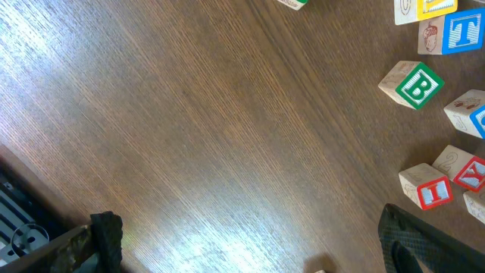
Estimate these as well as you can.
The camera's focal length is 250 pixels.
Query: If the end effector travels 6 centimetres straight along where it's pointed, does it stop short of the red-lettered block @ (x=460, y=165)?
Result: yes
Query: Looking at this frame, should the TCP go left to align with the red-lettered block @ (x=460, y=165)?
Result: no
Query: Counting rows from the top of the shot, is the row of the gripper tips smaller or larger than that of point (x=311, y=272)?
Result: smaller
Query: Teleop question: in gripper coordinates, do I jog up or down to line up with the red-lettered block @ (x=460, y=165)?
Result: down
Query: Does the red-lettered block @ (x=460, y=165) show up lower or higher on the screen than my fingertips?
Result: higher
